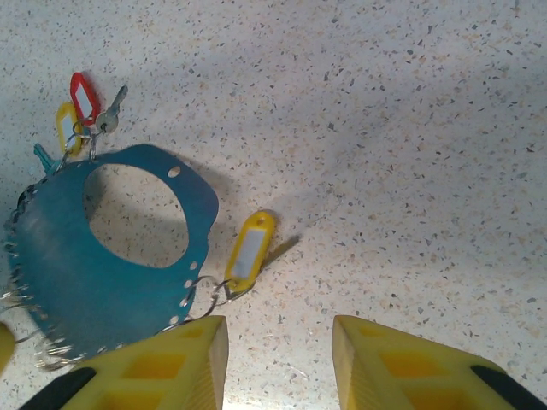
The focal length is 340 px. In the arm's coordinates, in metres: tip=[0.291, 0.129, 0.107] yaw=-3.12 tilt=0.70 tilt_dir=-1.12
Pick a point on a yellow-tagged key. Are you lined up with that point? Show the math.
Yellow-tagged key: pixel (249, 252)
Going straight down, the gripper lands at: (338, 299)
Error right in the image ≈ -0.048 m
Error up in the image ≈ 0.026 m
Image right, in the arm's axes = (cos(yaw), sin(yaw)) = (cos(-3.12), sin(-3.12)) = (-1.000, -0.022)
Image up, in the arm's axes = (-sin(yaw), cos(yaw)) = (0.022, -1.000)
Move = error right · image right + error up · image up = -0.048 · (-1.000, -0.022) + 0.026 · (0.022, -1.000) = (0.049, -0.025) m
Goal = tip + move = (0.291, 0.129) + (0.049, -0.025) = (0.340, 0.104) m
Length of the move = √(0.049² + (-0.025)²) = 0.055 m
Lined up (within 0.02 m)? 0.055 ≥ 0.02, so no
